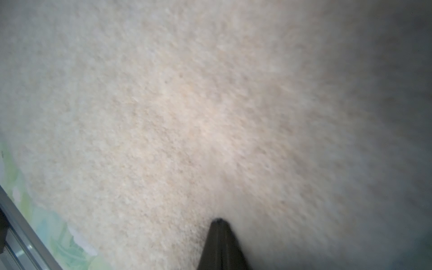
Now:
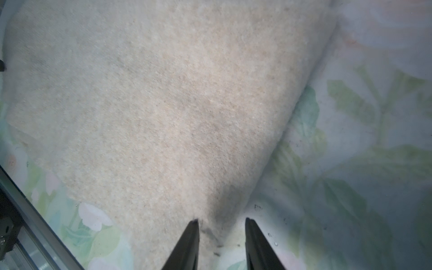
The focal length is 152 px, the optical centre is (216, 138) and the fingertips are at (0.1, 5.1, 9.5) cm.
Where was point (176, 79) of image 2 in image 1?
[205, 29]
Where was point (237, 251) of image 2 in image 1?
out of view
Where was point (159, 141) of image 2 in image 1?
[174, 151]
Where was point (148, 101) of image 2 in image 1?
[151, 71]
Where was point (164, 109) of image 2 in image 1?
[179, 92]
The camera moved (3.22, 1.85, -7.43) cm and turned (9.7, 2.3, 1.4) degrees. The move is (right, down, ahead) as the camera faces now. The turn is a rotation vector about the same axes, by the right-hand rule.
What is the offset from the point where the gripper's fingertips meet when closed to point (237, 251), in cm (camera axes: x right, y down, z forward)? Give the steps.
Same point in image 1: out of view, so can't triangulate
Estimated depth ≈ 14.1 cm
Right of the camera ≈ 1.9 cm
Down from the camera ≈ 9.8 cm
Offset = (right, down, depth) − fingertips = (1.9, 9.8, 14.1) − (0.1, 5.1, 9.5) = (1.8, 4.7, 4.6) cm
Between the fingers? no
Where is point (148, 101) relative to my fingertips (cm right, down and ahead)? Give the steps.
Same point in image 1: (151, 71)
Lens distortion: small
Corrected for the turn = (151, 71) rotated by (-9.7, -2.3, -1.4) degrees = (146, 101)
Shift in x = 146 − 148 = -2 px, too small to triangulate
Estimated depth ≈ 14.6 cm
Right of the camera ≈ -6.6 cm
Down from the camera ≈ -3.3 cm
Offset = (right, down, depth) − fingertips = (-6.6, -3.3, 14.6) − (0.1, 5.1, 9.5) = (-6.7, -8.4, 5.1) cm
Between the fingers? no
